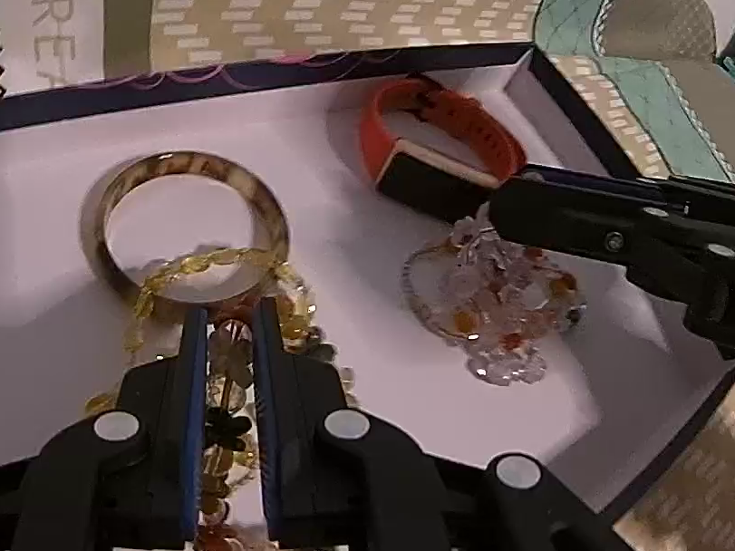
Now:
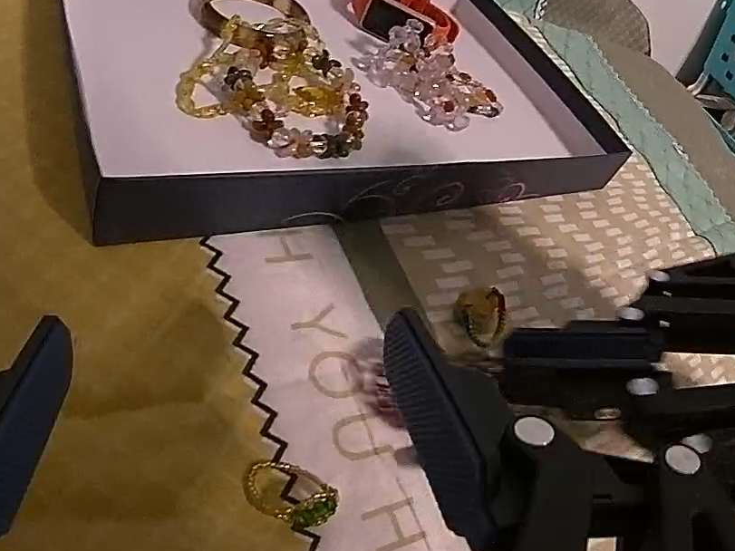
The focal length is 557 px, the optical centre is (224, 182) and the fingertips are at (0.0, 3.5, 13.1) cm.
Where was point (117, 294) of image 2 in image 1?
out of view
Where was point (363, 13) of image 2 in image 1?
[380, 171]
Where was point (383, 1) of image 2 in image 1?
[414, 152]
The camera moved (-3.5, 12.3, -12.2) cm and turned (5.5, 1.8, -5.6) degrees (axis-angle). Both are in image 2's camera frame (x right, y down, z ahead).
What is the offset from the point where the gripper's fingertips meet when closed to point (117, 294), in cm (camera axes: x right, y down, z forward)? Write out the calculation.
Same point in image 1: out of view, so can't triangulate
Depth by eye: about 16.7 cm
Right of the camera: about -3.3 cm
Down from the camera: about 3.5 cm
From the fingertips = (right, down, depth) - fingertips = (-3.3, 3.5, 16.7) - (0.0, 3.5, 13.1) = (-3.3, 0.0, 3.6) cm
Would closing now pinch that exact spot? no
